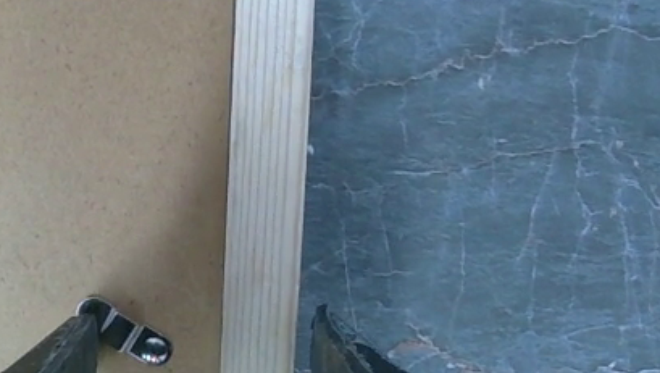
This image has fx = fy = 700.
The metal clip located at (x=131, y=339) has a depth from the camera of 6in.
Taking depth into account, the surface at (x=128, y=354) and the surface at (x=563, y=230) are 4in apart.
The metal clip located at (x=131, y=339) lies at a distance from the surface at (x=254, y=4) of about 3in.
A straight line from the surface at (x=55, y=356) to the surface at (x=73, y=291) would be 2in long.
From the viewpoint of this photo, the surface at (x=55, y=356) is 4in away.
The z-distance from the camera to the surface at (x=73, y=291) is 6in.
